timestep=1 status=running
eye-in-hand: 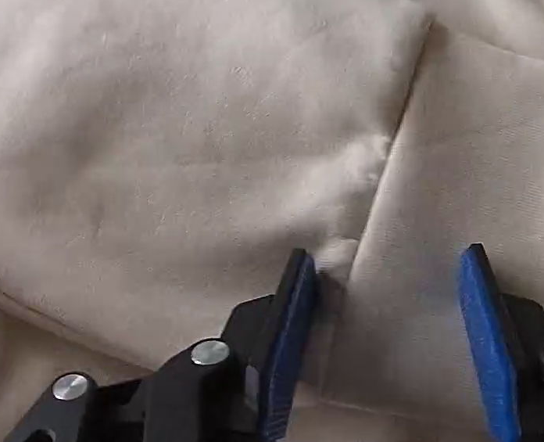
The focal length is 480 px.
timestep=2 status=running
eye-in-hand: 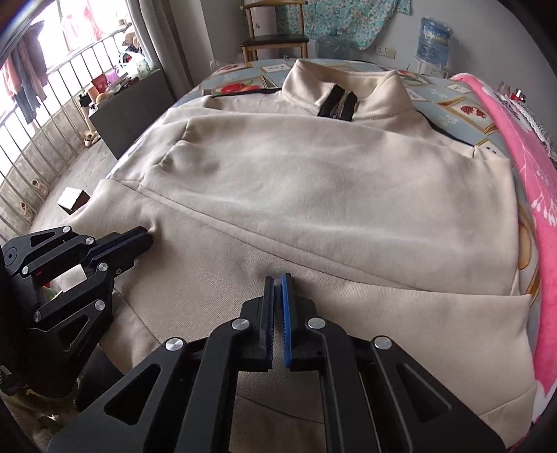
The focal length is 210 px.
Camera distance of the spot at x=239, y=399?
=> Depth: 93 millimeters.
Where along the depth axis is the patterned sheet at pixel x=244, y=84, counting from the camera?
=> About 349 millimeters.
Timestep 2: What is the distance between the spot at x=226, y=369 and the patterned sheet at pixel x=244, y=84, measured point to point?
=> Best guess: 446 millimeters.
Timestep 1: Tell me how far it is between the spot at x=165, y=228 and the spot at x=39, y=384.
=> Straight line: 66 millimeters.
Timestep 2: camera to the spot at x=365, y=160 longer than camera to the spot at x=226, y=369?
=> Yes.
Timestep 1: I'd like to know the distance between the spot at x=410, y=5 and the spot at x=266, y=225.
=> Best guess: 82 millimeters.
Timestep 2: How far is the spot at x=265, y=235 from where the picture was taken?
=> The spot at x=265, y=235 sits about 143 millimeters away.
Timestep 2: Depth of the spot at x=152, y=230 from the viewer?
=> Approximately 160 millimeters.
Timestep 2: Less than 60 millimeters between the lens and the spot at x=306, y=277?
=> No.
